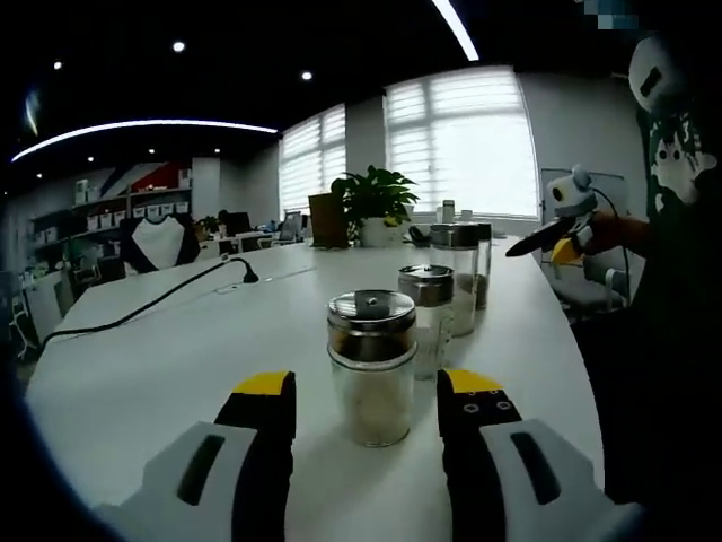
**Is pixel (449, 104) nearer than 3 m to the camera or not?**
yes

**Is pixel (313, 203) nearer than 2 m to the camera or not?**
yes

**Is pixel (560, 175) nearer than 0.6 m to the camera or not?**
no

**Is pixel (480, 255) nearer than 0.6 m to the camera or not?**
yes

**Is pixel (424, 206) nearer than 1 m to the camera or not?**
no

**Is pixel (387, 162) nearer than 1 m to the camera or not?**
no

